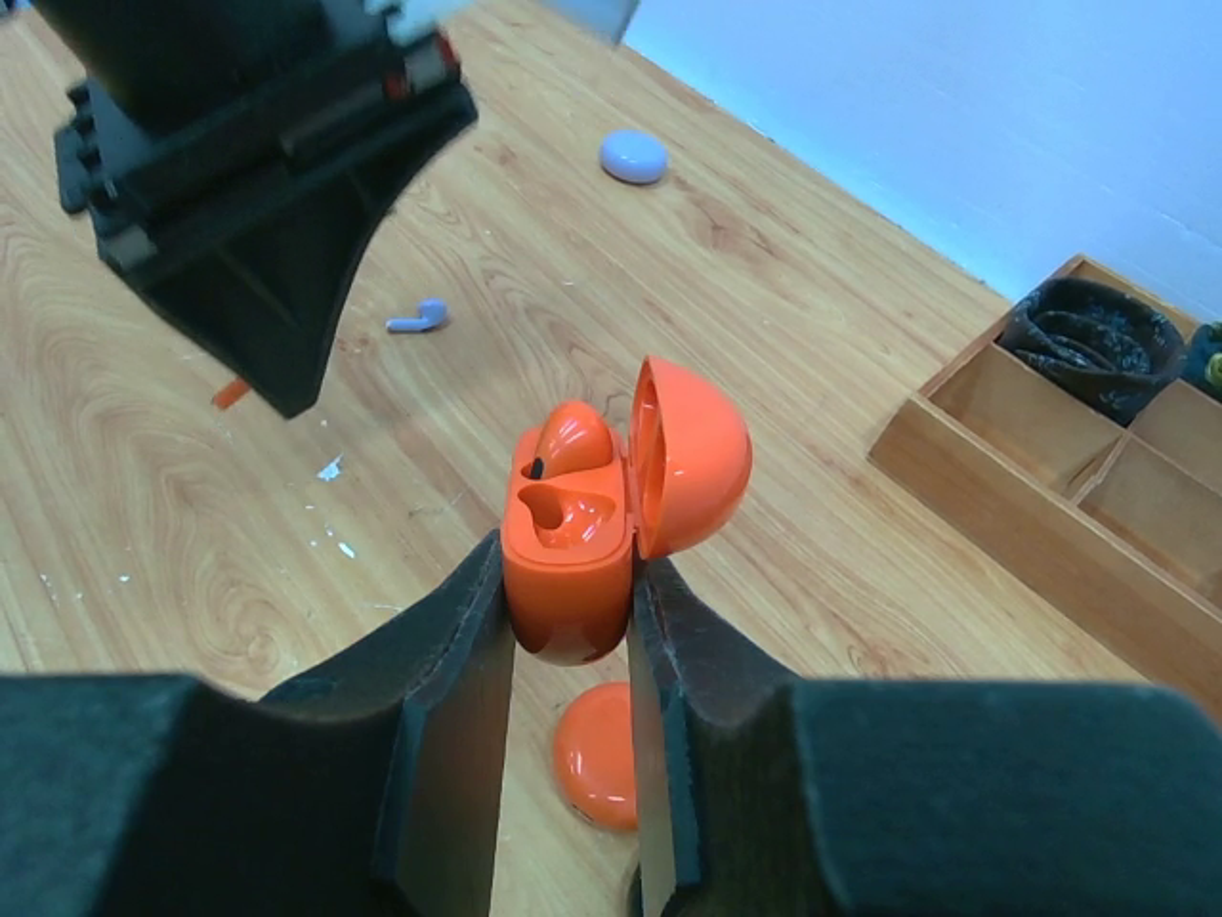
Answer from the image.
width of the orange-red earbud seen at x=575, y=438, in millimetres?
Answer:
12
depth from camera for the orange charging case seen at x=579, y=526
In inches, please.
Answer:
4.5
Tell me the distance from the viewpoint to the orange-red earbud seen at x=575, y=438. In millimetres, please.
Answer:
129
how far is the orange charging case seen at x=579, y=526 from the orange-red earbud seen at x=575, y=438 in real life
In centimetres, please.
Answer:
2.0
